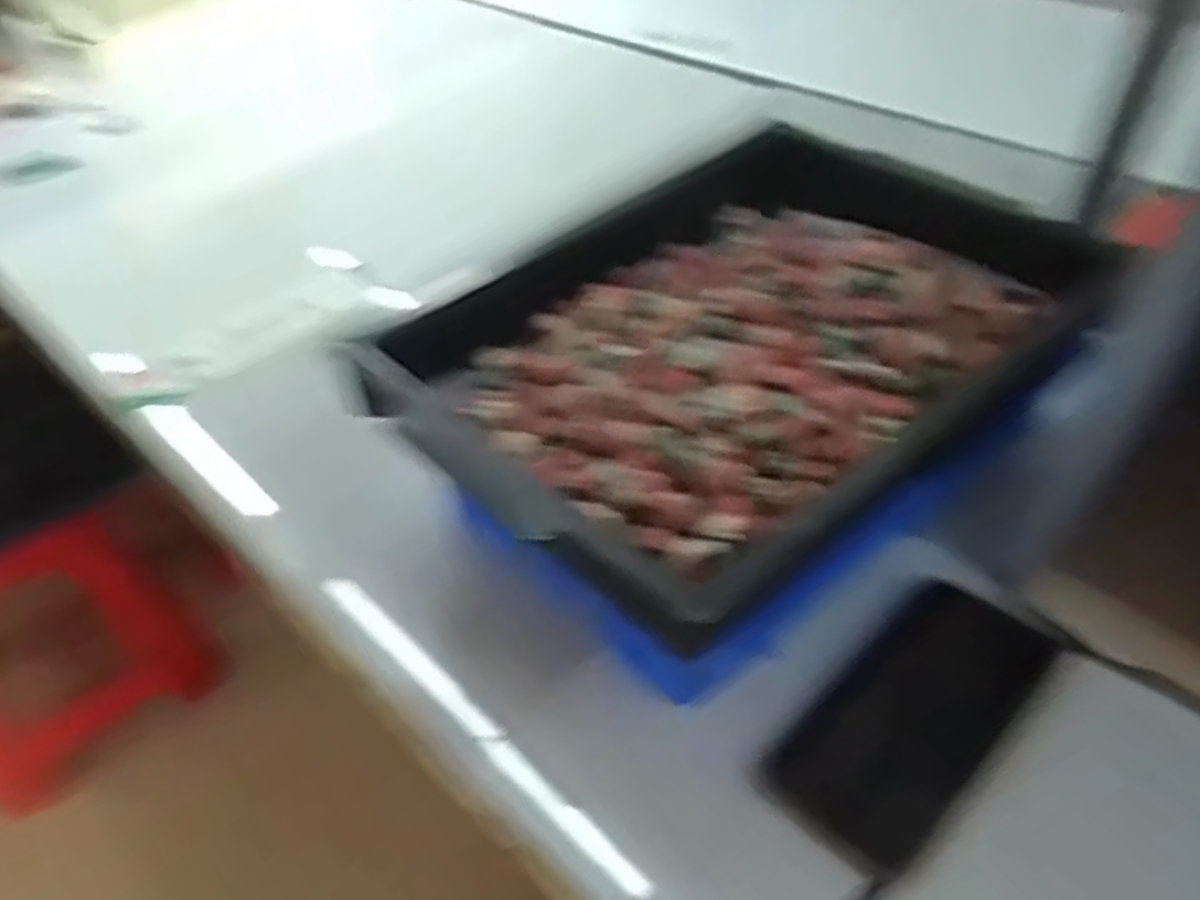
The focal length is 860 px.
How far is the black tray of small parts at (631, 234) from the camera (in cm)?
50.7
